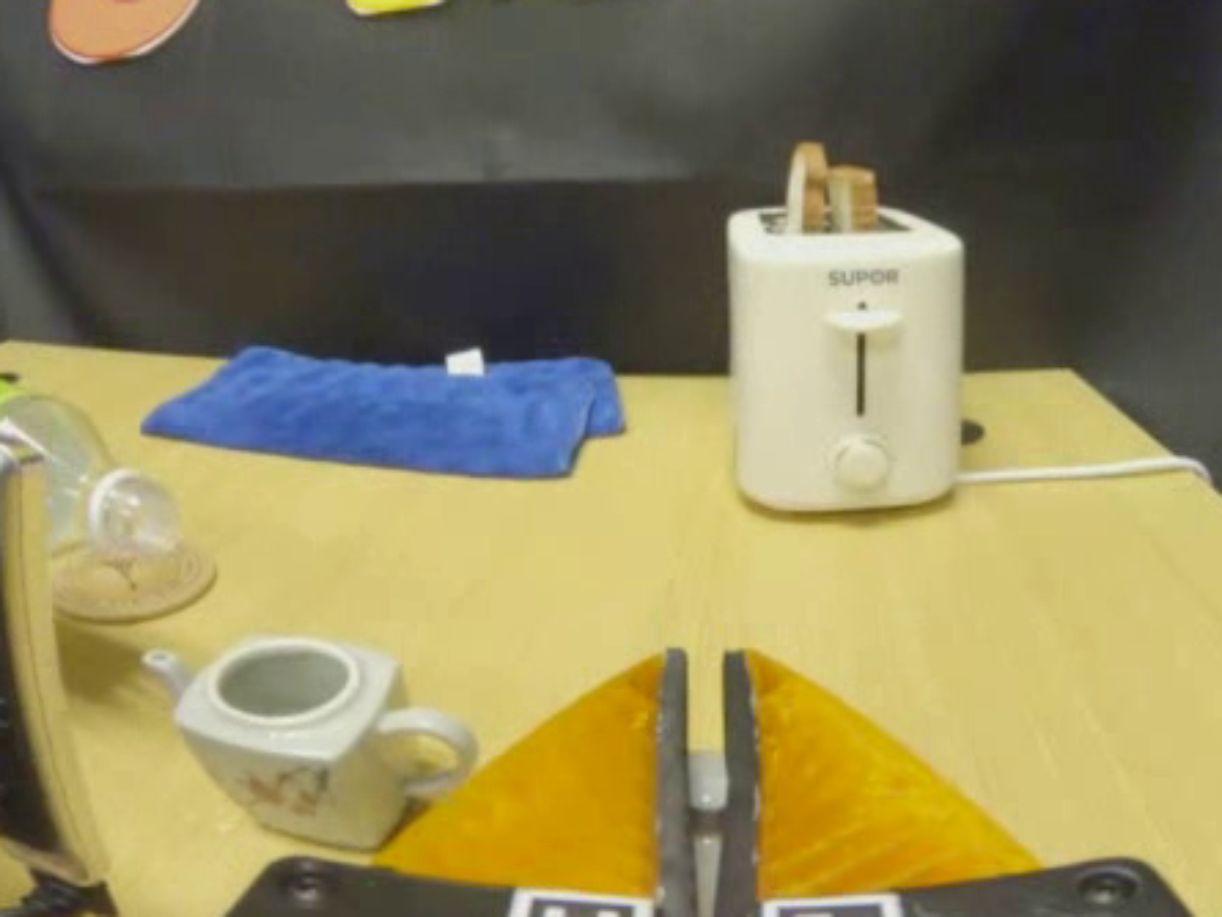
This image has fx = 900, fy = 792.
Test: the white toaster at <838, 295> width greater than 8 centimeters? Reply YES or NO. YES
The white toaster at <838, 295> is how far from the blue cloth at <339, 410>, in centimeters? 38.9 centimeters
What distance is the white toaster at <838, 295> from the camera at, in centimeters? 45.7 centimeters
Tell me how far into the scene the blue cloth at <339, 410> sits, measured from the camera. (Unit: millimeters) 631 millimeters
